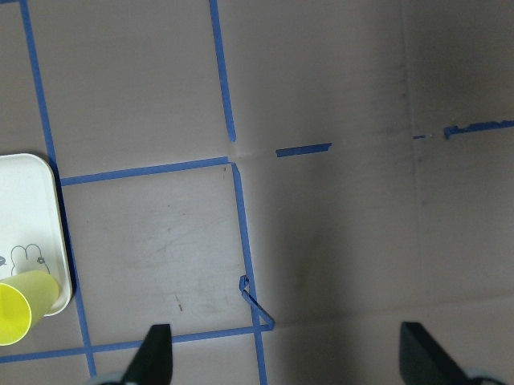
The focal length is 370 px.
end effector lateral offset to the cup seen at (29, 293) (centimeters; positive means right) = -28.6
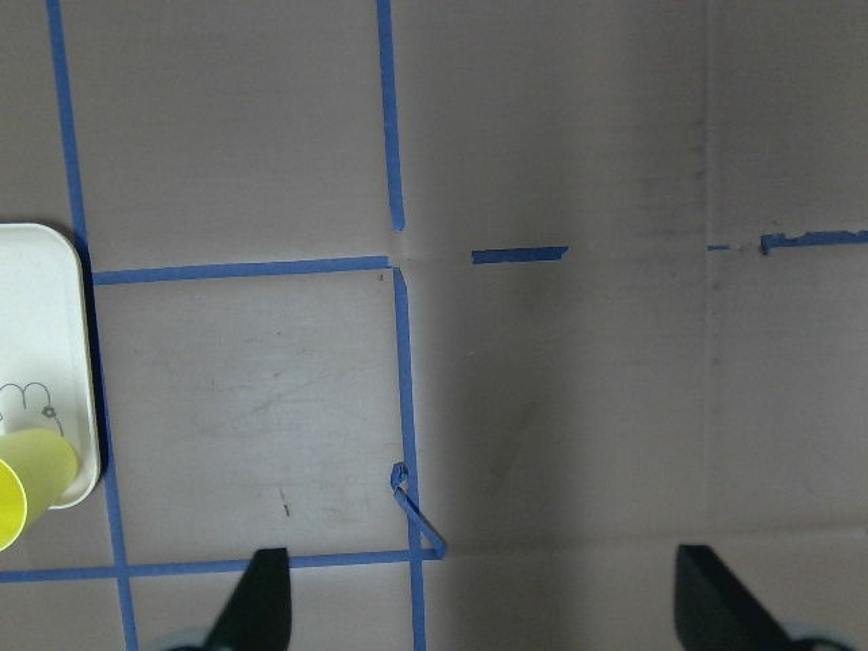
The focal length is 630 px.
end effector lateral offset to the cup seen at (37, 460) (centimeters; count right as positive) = -29.6
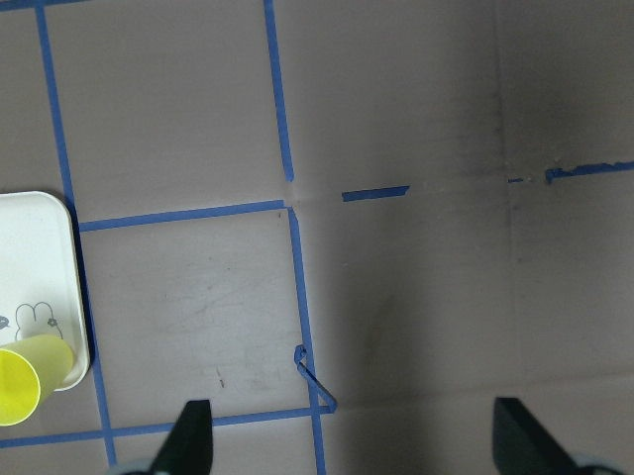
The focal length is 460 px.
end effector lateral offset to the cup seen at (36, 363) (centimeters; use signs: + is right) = -28.6
